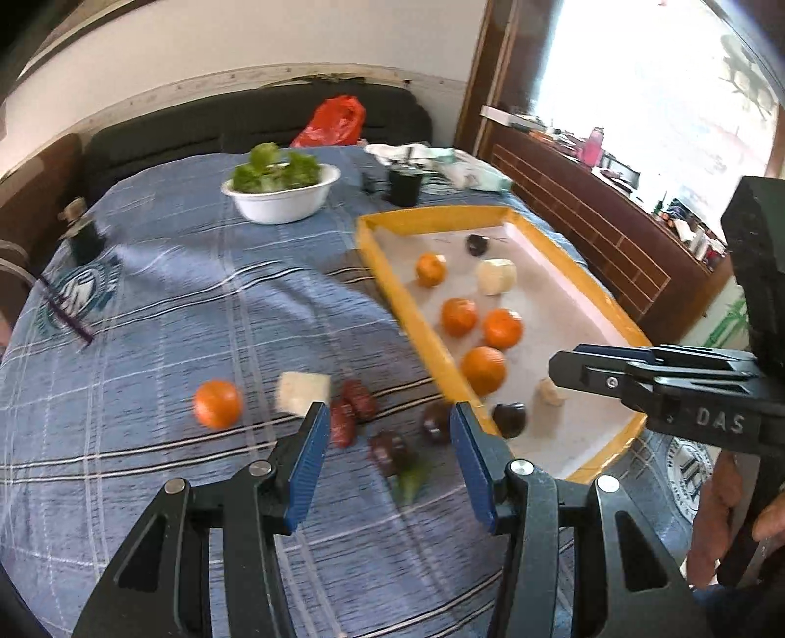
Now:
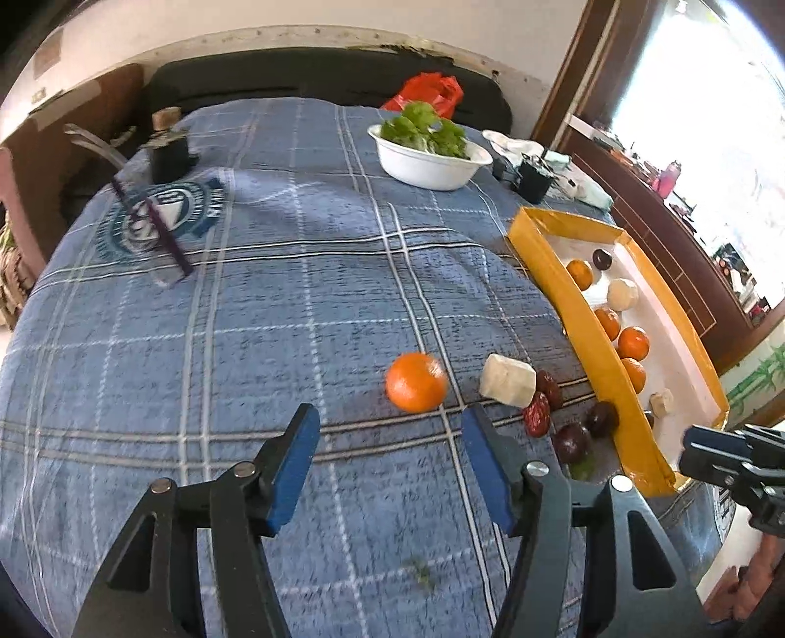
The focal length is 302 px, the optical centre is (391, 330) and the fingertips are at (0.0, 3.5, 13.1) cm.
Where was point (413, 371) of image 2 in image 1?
[210, 396]
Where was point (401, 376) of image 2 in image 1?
[202, 401]
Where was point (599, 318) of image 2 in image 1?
[446, 310]
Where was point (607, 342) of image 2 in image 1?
[429, 337]
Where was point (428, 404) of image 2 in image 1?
[225, 422]
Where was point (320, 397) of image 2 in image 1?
[162, 422]
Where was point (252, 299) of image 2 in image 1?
[127, 354]
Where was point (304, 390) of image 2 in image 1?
[153, 418]
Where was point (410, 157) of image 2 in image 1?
[255, 201]
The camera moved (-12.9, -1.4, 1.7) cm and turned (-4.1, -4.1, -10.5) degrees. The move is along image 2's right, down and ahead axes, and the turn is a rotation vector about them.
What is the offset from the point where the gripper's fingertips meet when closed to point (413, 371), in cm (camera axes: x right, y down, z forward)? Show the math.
In image 1: (210, 396)
Lens distortion: too large to triangulate
Estimated depth: about 16.5 cm
Right of the camera = (x - centre x) * depth / focal length = (413 - 391) * 16.5 / 302 = 1.2 cm
Down from the camera = (y - centre y) * depth / focal length = (371 - 330) * 16.5 / 302 = 2.2 cm
Offset = (right, down, depth) - fingertips = (1.2, 2.2, 16.5) - (0.0, 3.5, 13.1) = (1.2, -1.3, 3.4) cm
Is that point where the fingertips would close? no
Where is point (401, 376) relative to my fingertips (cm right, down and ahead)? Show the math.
In image 1: (202, 401)
Lens distortion: too large to triangulate
Estimated depth: about 16.5 cm
Right of the camera = (x - centre x) * depth / focal length = (401 - 391) * 16.5 / 302 = 0.5 cm
Down from the camera = (y - centre y) * depth / focal length = (376 - 330) * 16.5 / 302 = 2.5 cm
Offset = (right, down, depth) - fingertips = (0.5, 2.5, 16.5) - (0.0, 3.5, 13.1) = (0.5, -1.0, 3.4) cm
Is that point where the fingertips would close? no
